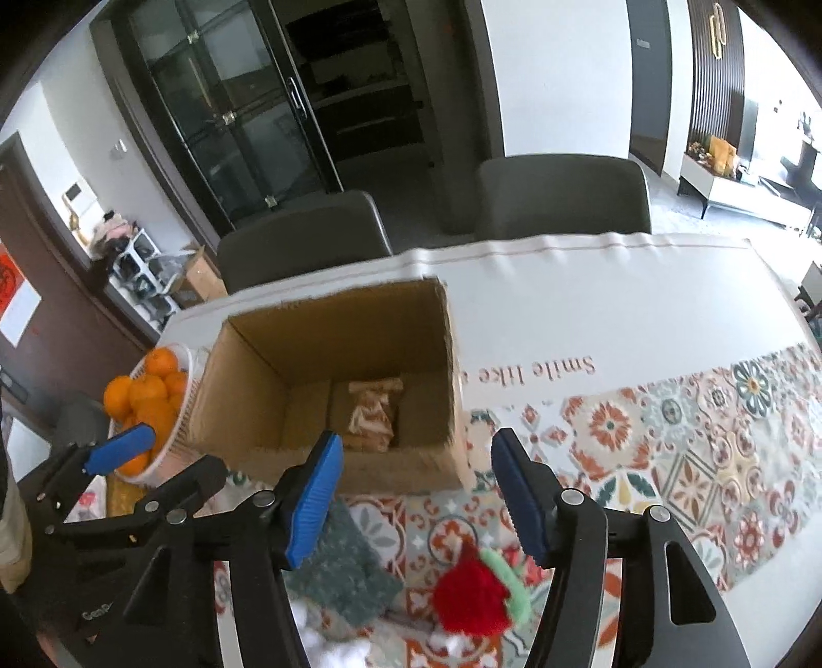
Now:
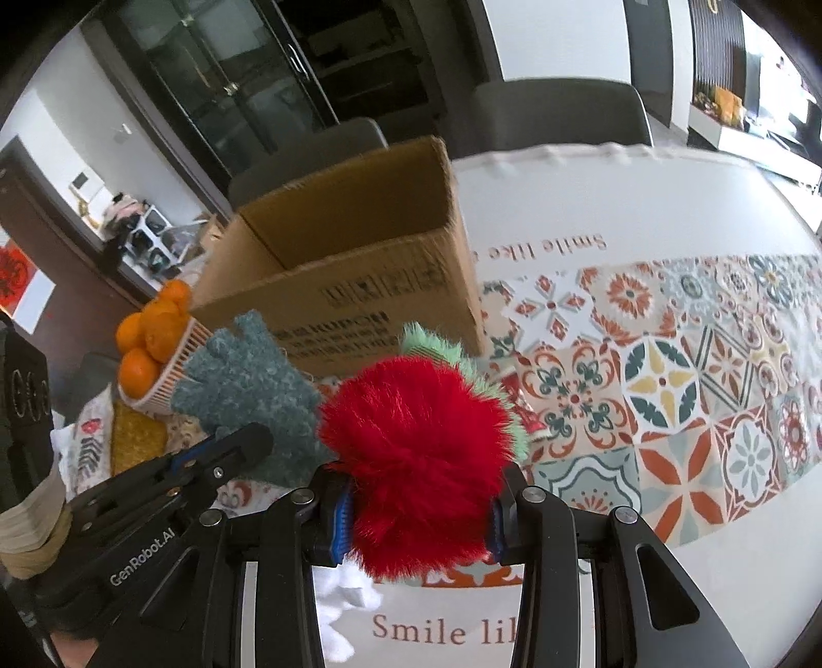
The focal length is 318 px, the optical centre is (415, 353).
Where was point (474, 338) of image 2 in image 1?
[458, 482]
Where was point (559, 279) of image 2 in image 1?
[545, 409]
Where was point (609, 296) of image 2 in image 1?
[590, 429]
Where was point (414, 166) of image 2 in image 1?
[413, 304]
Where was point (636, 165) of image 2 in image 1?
[634, 262]
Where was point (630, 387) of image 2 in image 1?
hidden
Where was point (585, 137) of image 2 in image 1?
[586, 223]
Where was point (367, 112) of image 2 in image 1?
[363, 149]
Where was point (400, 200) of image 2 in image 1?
[395, 331]
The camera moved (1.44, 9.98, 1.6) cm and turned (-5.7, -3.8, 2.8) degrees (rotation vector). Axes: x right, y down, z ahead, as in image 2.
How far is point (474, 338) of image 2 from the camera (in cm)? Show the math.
Same point in image 1: (458, 482)
Lens distortion: too large to triangulate
Depth by eye ≈ 25.2 cm
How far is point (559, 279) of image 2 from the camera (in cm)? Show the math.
Same point in image 1: (545, 409)
Lens distortion: too large to triangulate
Depth by eye ≈ 30.0 cm
